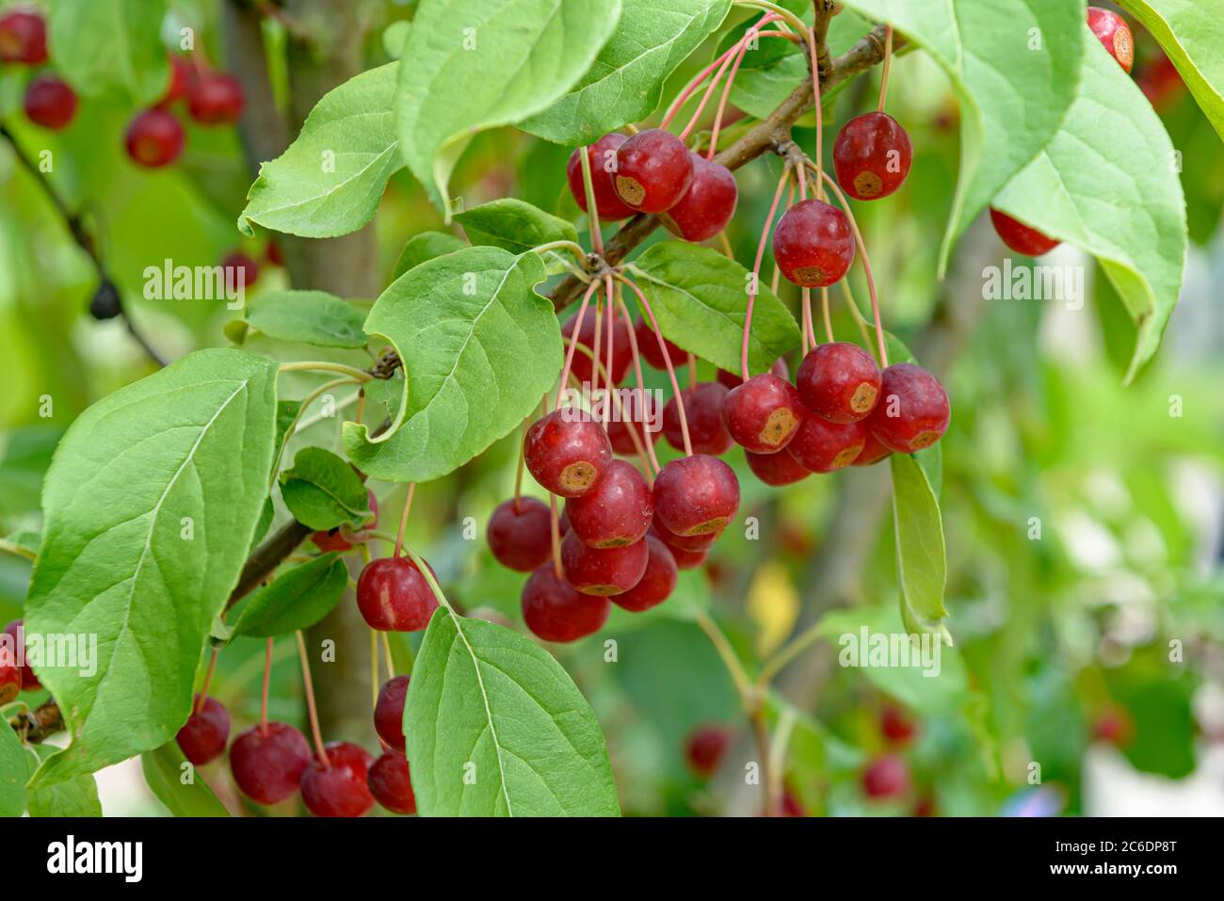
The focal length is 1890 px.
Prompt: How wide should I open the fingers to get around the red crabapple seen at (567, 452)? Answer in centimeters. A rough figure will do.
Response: roughly 1 centimeter

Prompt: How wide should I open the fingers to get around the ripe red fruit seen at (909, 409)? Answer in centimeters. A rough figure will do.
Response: roughly 1 centimeter

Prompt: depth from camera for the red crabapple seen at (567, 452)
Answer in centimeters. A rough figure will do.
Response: About 24 centimeters from the camera.

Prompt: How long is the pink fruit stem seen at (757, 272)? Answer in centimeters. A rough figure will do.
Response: Roughly 3 centimeters at its longest.

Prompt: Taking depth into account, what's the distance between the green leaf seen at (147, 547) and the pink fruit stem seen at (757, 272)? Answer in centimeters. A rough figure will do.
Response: Approximately 9 centimeters.

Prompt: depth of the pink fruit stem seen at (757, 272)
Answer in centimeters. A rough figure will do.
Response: Its depth is about 25 centimeters.

